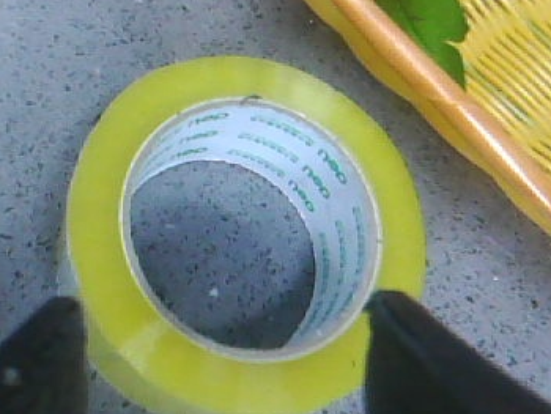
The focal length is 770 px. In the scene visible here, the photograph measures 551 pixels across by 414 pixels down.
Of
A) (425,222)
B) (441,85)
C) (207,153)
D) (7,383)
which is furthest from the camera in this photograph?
(425,222)

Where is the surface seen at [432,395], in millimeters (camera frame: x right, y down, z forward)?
(18, 22, 92)

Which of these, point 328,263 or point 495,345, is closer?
point 328,263

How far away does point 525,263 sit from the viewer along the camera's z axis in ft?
1.008

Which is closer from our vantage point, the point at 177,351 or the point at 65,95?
the point at 177,351

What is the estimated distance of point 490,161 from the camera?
10.20 inches

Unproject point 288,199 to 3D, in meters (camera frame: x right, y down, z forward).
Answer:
(0.005, -0.003, 0.286)

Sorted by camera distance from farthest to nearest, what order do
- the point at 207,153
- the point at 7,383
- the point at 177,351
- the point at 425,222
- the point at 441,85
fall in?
the point at 425,222
the point at 207,153
the point at 441,85
the point at 177,351
the point at 7,383

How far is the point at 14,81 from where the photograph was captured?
0.261 metres

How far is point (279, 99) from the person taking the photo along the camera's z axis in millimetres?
246

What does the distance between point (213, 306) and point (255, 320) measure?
16 millimetres

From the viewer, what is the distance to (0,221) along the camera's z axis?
24.6 centimetres

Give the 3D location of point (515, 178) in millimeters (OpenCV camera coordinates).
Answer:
(77, -9, 256)

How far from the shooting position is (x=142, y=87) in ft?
0.760

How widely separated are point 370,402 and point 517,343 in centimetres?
19.4

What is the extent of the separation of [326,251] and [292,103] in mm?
55

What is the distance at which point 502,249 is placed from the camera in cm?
30.6

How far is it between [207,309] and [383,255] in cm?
6.3

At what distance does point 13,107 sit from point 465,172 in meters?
0.173

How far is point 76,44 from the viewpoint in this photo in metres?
0.273

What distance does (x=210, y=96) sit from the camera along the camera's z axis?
238mm

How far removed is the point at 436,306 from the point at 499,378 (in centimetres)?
20.2

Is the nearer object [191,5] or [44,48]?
[44,48]
